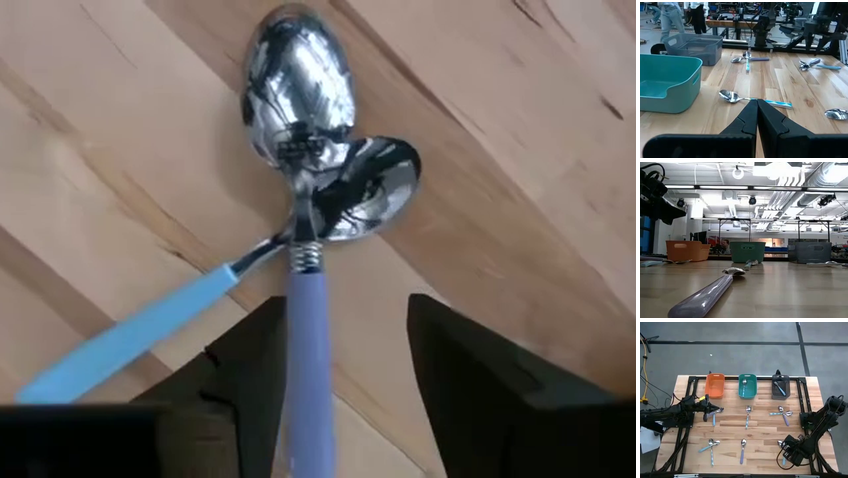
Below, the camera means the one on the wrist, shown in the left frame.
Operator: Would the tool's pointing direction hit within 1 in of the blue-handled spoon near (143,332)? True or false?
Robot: False
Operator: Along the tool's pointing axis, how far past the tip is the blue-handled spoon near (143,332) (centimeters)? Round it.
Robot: 4
